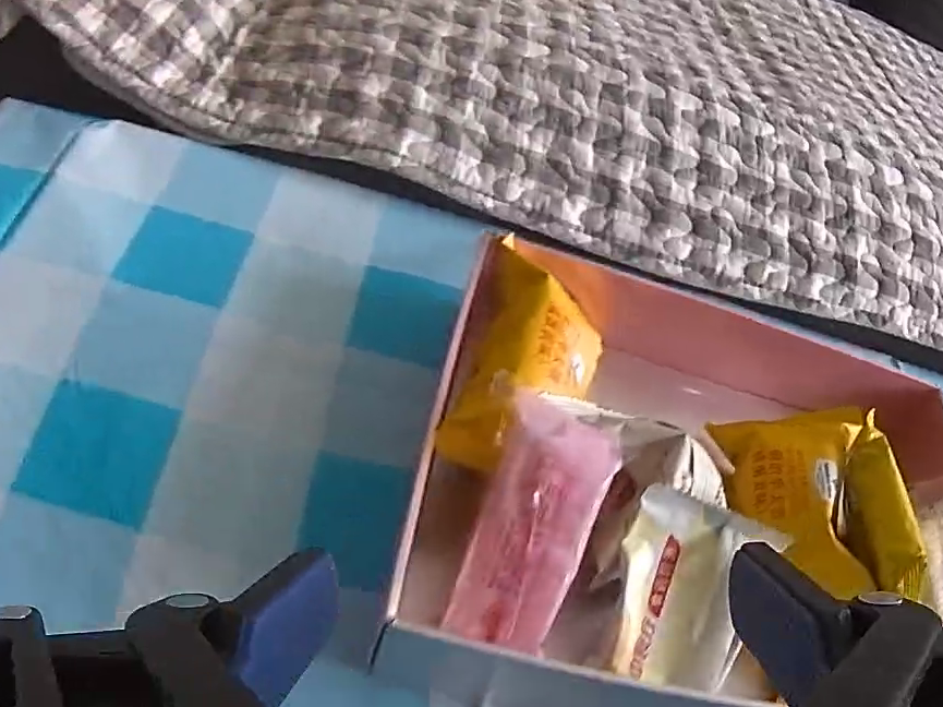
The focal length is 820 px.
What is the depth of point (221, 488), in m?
0.284
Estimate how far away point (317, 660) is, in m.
0.255
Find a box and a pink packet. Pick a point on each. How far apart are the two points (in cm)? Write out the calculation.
Box: pixel (688, 360), depth: about 39.8 cm
Pink packet: pixel (555, 474), depth: about 26.5 cm
Difference across the image: about 7.8 cm
Depth difference = 39.8 - 26.5 = 13.3 cm
Straight-line distance = sqrt(difference across the image^2 + depth difference^2) = sqrt(7.8^2 + 13.3^2) = 15.4 cm
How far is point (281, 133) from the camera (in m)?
0.404
